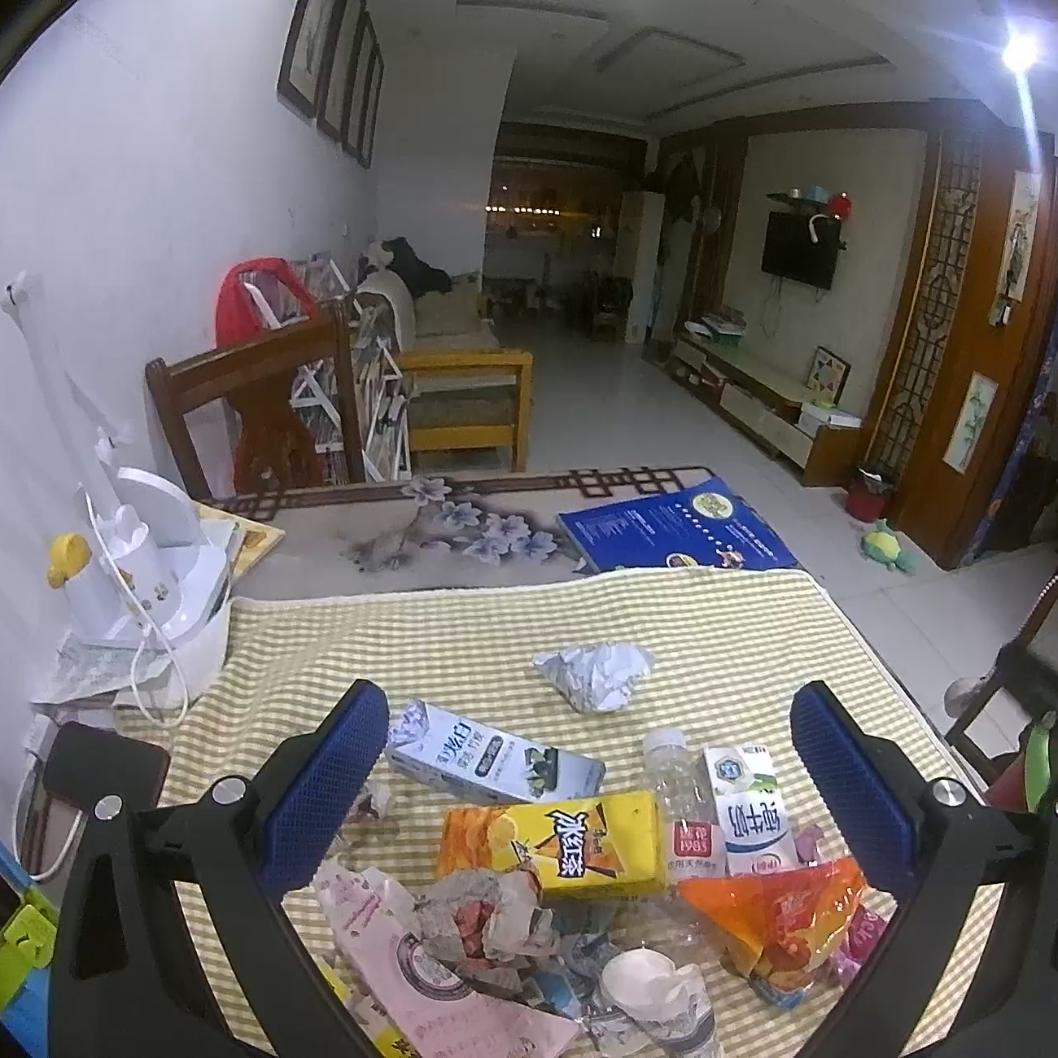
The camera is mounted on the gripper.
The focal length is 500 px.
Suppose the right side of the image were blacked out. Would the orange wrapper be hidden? yes
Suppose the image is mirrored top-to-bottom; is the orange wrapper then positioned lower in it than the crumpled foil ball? no
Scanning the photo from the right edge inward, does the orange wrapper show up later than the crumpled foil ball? no
